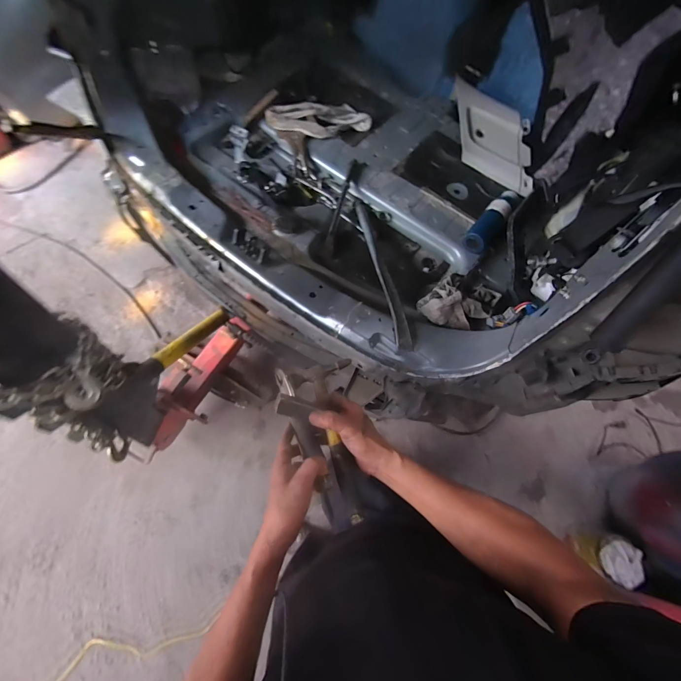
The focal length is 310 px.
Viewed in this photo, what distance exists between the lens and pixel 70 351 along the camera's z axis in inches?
23.80

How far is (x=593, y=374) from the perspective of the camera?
1.543 ft

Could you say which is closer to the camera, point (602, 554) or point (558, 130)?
point (558, 130)

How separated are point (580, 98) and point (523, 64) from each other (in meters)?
0.254

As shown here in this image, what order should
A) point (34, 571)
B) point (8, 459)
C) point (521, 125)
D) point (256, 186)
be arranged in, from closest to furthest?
point (256, 186), point (521, 125), point (34, 571), point (8, 459)

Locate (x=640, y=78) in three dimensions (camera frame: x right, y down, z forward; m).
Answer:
(0.780, -0.682, 0.815)

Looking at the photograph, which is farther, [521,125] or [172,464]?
[172,464]

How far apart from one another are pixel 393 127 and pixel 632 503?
5.422 feet

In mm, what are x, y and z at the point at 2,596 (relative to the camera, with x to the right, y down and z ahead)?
(-1173, 889, 1089)

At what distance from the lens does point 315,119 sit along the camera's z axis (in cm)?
98.3

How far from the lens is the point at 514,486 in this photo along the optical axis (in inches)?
53.88

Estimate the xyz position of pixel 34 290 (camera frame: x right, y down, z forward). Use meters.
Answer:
(-1.507, -0.244, 1.543)

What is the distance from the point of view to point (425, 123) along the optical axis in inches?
42.09

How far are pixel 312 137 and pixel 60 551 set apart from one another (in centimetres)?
171.0

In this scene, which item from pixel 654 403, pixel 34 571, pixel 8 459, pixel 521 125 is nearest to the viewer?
pixel 521 125

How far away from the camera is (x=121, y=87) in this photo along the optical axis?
84.4 cm

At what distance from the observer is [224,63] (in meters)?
1.036

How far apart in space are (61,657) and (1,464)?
0.728 m

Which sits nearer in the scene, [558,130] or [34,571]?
[558,130]

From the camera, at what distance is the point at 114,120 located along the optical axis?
2.710ft

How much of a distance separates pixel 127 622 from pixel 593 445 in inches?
78.43

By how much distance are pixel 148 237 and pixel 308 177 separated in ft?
1.898

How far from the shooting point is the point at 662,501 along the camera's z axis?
1.101 metres
